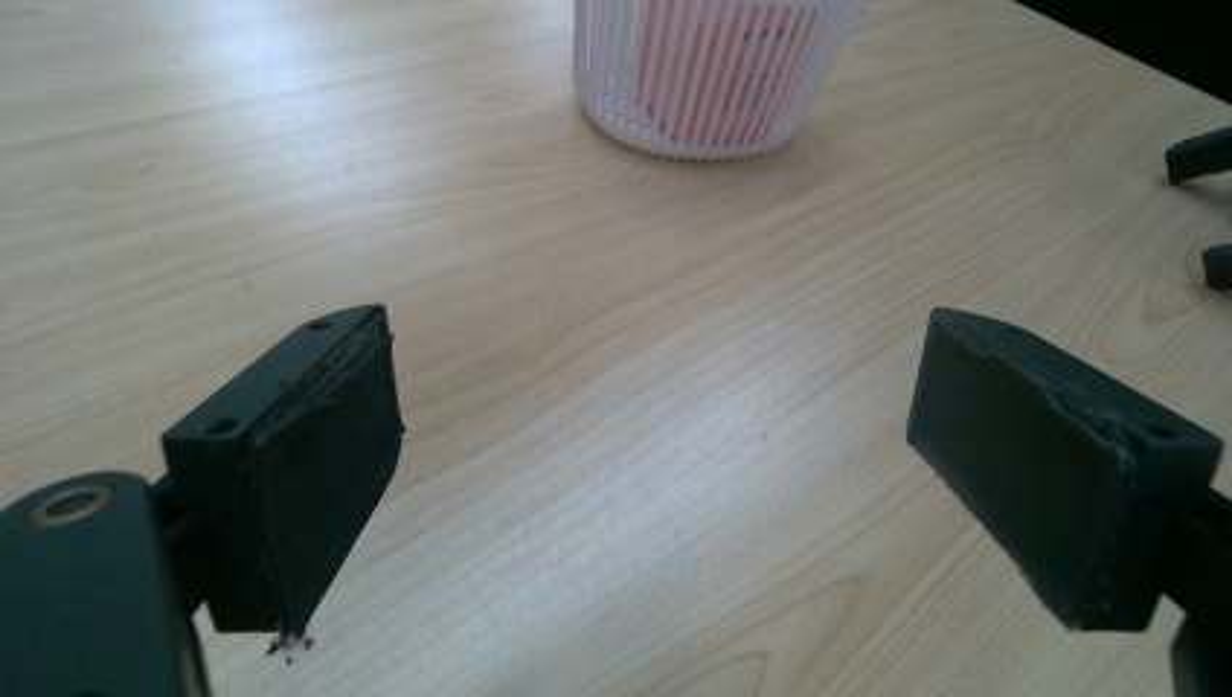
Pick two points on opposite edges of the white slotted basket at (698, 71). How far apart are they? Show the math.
Physical span ≈ 12.1 cm
Opposite edges: (576, 79), (823, 79)
Span in pixels = 823 − 576 = 247 px
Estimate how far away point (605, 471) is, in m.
0.208
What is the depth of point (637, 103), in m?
0.300
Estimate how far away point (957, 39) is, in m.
0.466
